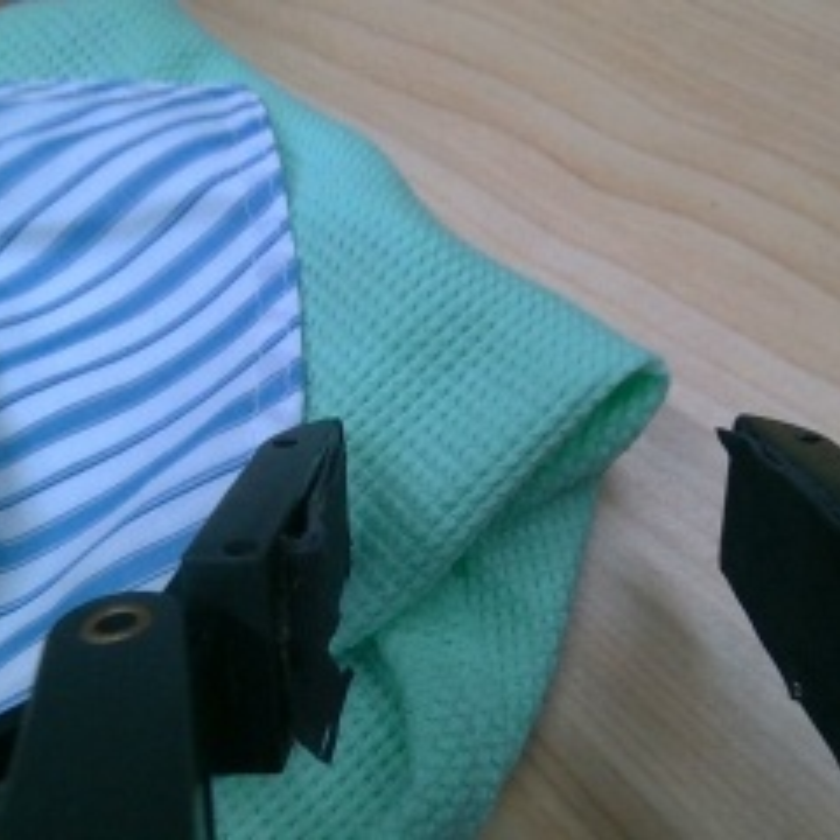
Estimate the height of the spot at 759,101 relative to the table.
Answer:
It's 0.0 centimeters up.
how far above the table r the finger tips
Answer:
I'd estimate 1.7 centimeters.
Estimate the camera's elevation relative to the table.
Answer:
It's 12.1 centimeters up.
